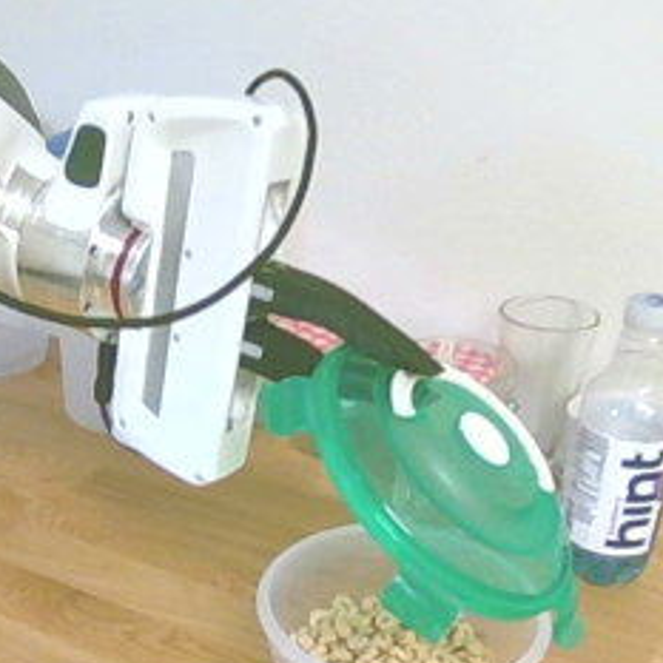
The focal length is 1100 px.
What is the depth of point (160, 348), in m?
0.575
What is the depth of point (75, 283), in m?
0.556
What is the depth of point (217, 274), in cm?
53.5
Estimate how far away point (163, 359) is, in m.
0.573
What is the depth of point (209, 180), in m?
0.521
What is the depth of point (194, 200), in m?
0.529
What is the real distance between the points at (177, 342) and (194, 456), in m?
0.061
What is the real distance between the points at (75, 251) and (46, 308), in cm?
4.3
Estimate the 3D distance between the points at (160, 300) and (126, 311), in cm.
1.8
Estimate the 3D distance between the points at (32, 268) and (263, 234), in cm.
12.1
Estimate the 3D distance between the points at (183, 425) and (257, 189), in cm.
13.1
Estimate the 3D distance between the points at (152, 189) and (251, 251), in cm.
5.8
